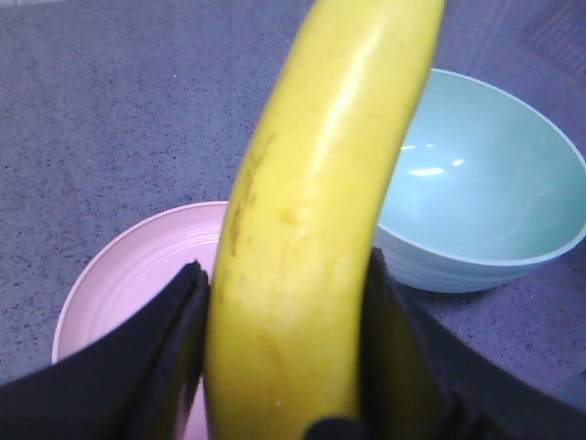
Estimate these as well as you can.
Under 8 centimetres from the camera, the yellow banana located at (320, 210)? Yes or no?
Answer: No.
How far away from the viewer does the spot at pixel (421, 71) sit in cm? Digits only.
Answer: 12
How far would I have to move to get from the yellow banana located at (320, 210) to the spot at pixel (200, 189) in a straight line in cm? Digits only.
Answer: 30
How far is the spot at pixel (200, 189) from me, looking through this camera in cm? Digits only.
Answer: 39
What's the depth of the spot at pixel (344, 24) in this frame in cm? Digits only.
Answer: 11
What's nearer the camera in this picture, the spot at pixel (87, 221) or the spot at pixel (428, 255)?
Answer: spot at pixel (428, 255)
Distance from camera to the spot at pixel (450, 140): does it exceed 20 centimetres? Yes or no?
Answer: Yes.
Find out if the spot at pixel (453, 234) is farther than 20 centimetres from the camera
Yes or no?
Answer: Yes.
